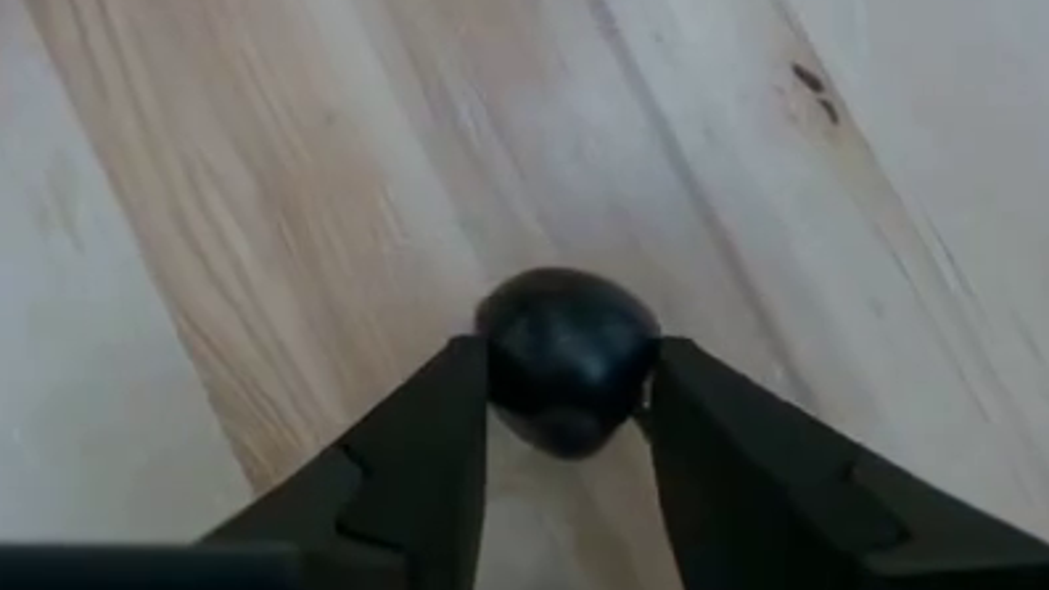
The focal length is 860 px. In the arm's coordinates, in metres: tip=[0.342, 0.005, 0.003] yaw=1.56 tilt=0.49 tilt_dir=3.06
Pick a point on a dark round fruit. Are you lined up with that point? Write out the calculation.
Dark round fruit: pixel (569, 329)
Where the gripper would land: (575, 369)
Offset right in the picture ≈ -0.001 m
Offset up in the picture ≈ 0.004 m
Picture right, in the arm's axes = (cos(yaw), sin(yaw)) = (cos(1.56), sin(1.56)) = (0.011, 1.000)
Picture up, in the arm's axes = (-sin(yaw), cos(yaw)) = (-1.000, 0.011)
Move = offset right * picture right + offset up * picture up = -0.001 * (0.011, 1.000) + 0.004 * (-1.000, 0.011) = (-0.004, -0.001) m
New position = tip + move = (0.342, 0.005) + (-0.004, -0.001) = (0.338, 0.004) m
Length of the move = sqrt((-0.004)^2 + (-0.001)^2) = 0.004 m
Lined up (within 0.02 m)? 0.004 < 0.02, so yes
